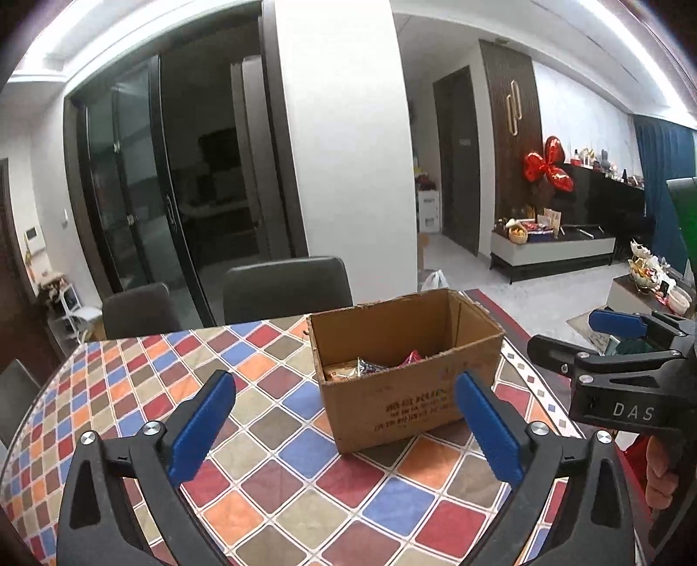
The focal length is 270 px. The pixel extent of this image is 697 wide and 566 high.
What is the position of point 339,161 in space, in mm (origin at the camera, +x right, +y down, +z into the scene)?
(-28, -652, 1180)

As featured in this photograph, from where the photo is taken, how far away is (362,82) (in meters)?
0.99

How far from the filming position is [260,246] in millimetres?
1579

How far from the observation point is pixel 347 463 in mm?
318

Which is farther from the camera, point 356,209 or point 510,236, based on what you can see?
point 510,236

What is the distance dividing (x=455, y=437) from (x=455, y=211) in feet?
10.66

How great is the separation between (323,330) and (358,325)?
0.05 m

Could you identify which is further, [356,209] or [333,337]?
[356,209]

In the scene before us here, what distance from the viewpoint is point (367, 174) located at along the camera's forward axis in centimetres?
122.8

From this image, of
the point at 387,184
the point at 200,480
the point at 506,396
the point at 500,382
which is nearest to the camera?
the point at 200,480

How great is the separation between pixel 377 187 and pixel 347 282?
756 millimetres

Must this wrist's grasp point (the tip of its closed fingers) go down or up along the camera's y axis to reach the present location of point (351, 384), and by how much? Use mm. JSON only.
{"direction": "down", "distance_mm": 55}

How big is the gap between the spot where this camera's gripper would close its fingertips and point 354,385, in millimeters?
145

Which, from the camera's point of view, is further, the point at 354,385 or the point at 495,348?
the point at 495,348

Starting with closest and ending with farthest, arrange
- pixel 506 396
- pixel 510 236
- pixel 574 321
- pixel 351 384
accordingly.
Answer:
pixel 351 384 < pixel 506 396 < pixel 574 321 < pixel 510 236

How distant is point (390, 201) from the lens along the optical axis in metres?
1.31

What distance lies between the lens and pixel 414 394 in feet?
0.95

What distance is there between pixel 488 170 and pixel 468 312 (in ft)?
7.80

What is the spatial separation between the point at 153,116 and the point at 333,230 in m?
1.29

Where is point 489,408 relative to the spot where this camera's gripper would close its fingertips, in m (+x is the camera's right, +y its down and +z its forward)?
(0.052, 0.006, -0.050)

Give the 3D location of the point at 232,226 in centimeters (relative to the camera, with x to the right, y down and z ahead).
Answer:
(-71.0, -44.1, 154.1)

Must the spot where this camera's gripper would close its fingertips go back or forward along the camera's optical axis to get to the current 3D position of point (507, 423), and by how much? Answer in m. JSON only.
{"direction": "back", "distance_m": 0.060}

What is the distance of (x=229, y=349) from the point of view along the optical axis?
22.67 inches

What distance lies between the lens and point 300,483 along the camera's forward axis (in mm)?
293

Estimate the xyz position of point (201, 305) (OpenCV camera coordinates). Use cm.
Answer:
(-93.3, 6.0, 155.6)

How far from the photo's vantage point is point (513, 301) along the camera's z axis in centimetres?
185.0

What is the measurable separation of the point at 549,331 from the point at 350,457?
1.80 m
